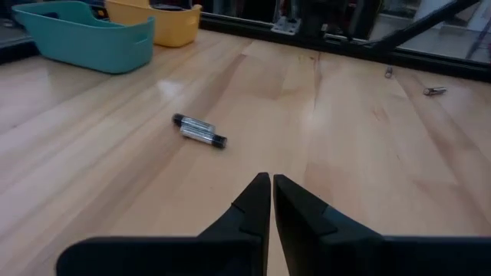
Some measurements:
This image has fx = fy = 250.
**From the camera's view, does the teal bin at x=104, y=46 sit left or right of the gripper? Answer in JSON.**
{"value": "left"}

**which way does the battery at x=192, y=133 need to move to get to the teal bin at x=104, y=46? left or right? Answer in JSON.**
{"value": "left"}

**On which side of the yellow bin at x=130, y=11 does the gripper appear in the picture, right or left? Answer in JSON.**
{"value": "right"}

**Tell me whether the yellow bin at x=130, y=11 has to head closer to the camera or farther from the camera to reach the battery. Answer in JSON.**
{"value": "closer"}

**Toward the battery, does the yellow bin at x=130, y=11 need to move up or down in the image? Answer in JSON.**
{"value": "down"}

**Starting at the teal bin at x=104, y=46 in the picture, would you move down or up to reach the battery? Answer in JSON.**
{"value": "down"}

